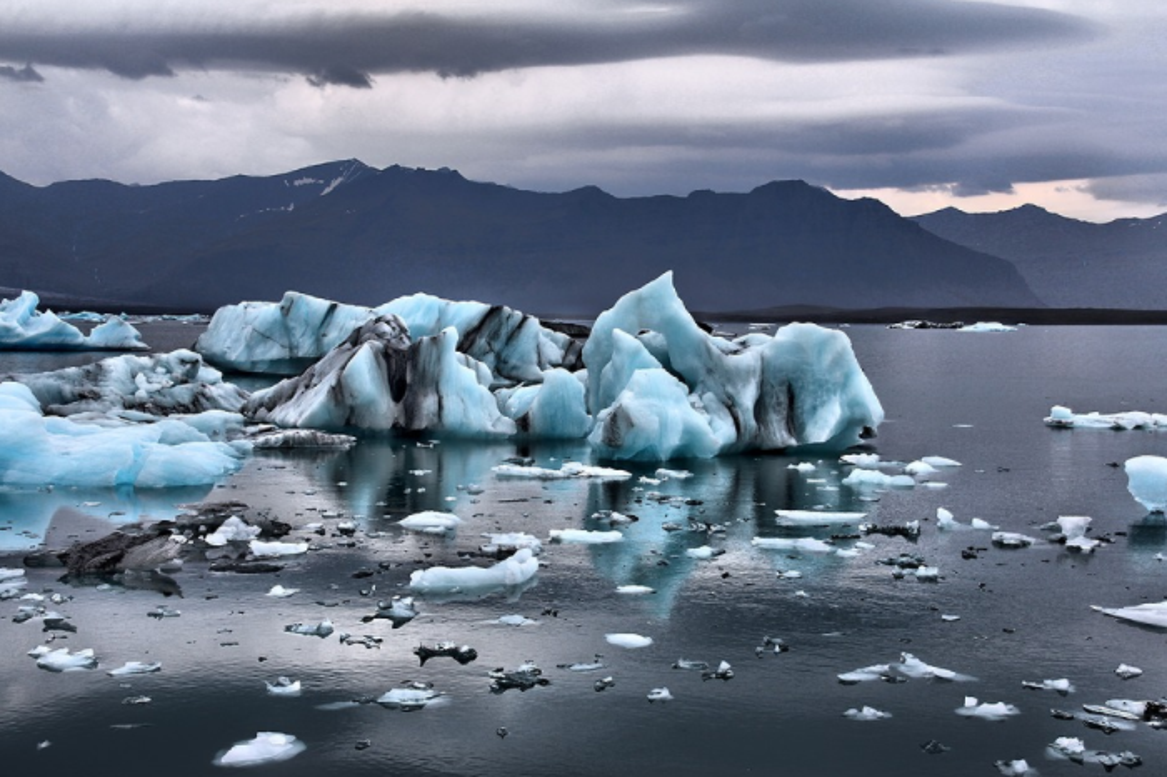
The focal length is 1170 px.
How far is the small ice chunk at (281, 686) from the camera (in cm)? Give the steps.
Endpoints: (265, 686), (302, 686)
True size ≈ 27.8 cm
Size in the image = 302 - 265 = 37 px
Distance from the camera = focal length × true size / size in the image = 1170 × 27.8 / 37 = 879.1 cm
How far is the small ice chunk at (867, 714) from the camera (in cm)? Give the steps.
Endpoints: (842, 714), (891, 714)
True size ≈ 35.2 cm
Size in the image = 891 - 842 = 49 px
Distance from the camera = focal length × true size / size in the image = 1170 × 35.2 / 49 = 840.5 cm
